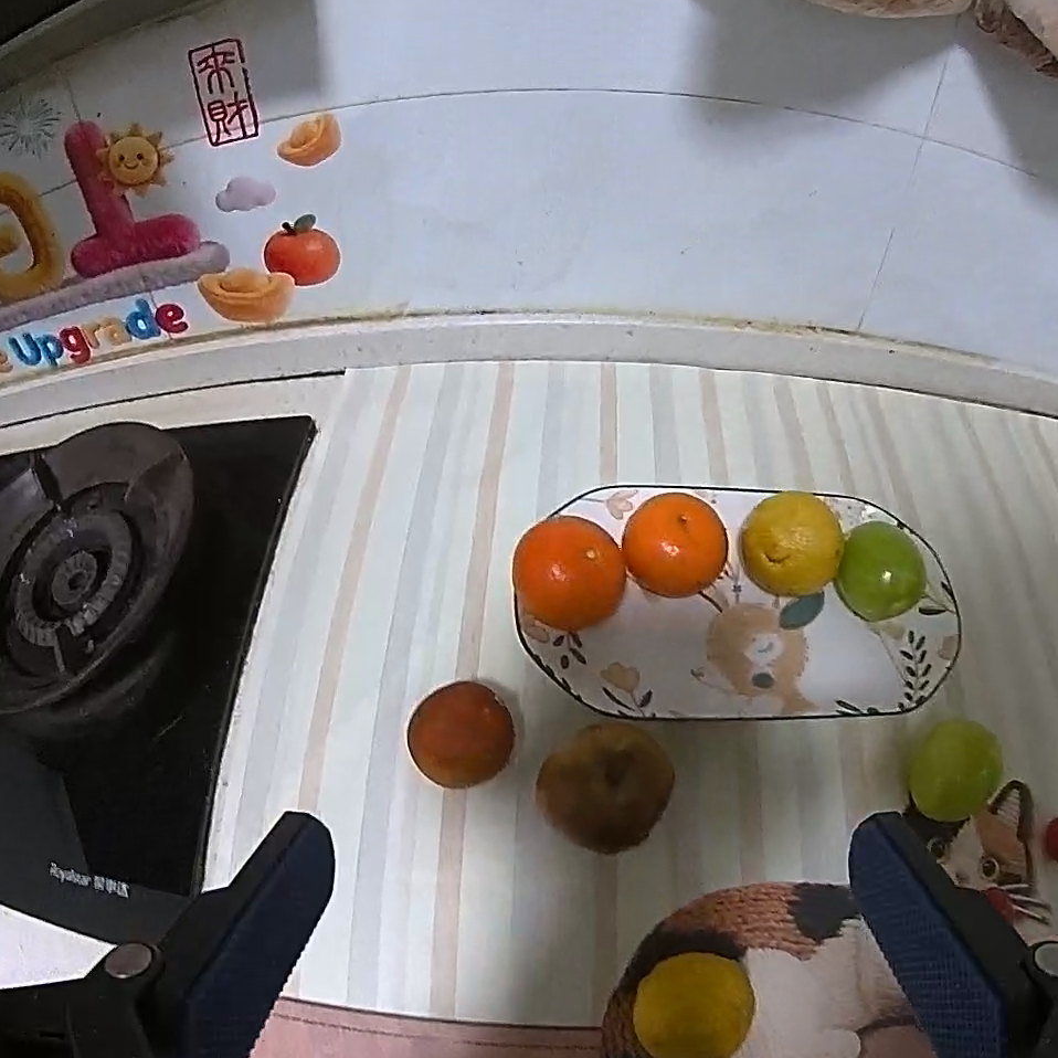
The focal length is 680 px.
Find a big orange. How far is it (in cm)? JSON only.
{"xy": [568, 569], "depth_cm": 35.4}
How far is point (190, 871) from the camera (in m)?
0.321
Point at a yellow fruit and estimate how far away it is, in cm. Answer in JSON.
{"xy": [789, 539], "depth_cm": 36.9}
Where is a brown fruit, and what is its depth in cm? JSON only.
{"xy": [604, 789], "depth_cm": 30.6}
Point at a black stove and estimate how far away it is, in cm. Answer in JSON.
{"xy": [16, 709], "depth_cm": 31.4}
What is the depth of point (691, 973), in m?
0.274
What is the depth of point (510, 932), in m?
0.321
